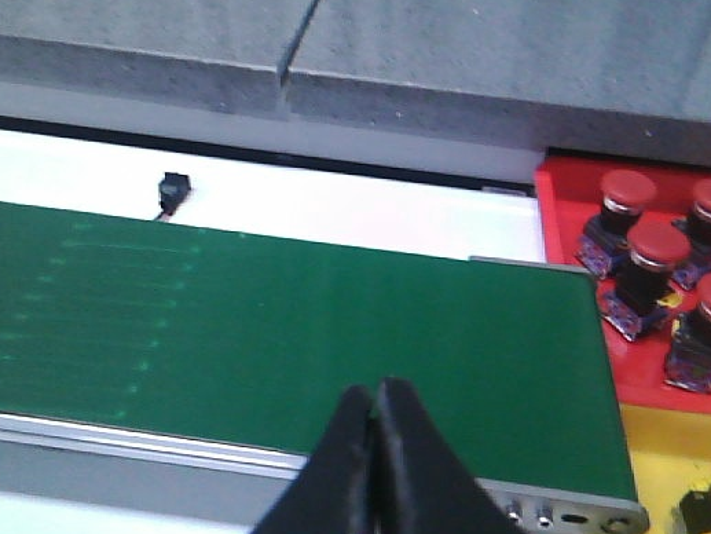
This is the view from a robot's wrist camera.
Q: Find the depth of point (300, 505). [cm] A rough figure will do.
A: Point (300, 505) sits about 8 centimeters away.
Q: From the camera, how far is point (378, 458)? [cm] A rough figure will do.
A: Around 9 centimeters.
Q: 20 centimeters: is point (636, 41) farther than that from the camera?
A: Yep
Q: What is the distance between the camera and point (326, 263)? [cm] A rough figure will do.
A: Roughly 41 centimeters from the viewpoint.
